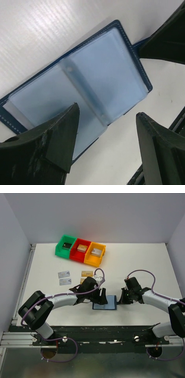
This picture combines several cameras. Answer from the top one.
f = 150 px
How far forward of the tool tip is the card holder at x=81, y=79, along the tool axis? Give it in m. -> About 0.040 m.
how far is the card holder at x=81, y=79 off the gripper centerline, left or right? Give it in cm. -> Close to 2.9 cm to the left.
